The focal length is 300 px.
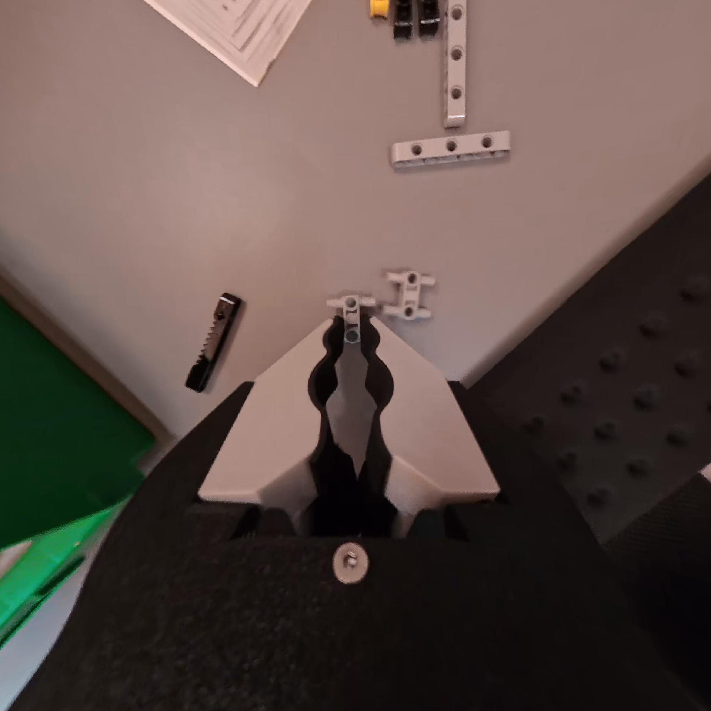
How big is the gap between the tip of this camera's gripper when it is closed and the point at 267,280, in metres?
0.05

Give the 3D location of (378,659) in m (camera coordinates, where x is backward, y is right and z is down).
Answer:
(-0.040, 0.003, 0.041)

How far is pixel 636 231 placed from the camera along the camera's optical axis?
146 millimetres

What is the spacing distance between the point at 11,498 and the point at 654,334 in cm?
24.9

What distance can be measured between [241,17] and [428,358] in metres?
0.19

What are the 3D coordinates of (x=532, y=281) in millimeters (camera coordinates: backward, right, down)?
(-151, 90, -37)

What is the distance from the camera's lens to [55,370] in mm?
152

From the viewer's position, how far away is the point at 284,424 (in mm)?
81

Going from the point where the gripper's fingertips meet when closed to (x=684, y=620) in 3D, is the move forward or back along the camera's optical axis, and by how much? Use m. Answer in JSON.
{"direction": "forward", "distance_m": 0.034}

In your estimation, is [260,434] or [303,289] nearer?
[260,434]

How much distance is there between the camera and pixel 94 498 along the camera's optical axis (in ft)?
0.38

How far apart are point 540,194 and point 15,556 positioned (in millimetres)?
314

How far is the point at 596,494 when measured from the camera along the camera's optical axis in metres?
0.14

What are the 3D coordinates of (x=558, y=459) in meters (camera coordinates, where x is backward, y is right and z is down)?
(-0.138, 0.094, 0.048)

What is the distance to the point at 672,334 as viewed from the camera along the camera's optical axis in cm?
13.0

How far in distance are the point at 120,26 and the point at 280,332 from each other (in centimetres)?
16.8

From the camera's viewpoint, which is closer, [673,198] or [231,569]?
[231,569]

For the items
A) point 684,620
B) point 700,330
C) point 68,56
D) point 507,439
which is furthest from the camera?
point 684,620

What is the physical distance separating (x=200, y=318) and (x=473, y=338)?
0.15 m

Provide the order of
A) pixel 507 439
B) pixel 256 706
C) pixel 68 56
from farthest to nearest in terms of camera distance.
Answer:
pixel 68 56, pixel 507 439, pixel 256 706

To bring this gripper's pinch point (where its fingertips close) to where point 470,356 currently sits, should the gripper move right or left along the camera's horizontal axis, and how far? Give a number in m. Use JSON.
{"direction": "right", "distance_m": 0.061}

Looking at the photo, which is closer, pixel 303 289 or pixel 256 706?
pixel 256 706

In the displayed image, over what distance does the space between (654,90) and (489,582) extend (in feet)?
0.71

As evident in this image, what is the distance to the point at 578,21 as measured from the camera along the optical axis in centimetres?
13.7

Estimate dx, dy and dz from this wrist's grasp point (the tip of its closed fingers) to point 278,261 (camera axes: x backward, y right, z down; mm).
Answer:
(-4, -41, -35)

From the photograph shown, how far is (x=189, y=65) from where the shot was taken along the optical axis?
147 mm

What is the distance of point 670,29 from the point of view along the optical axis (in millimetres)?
135
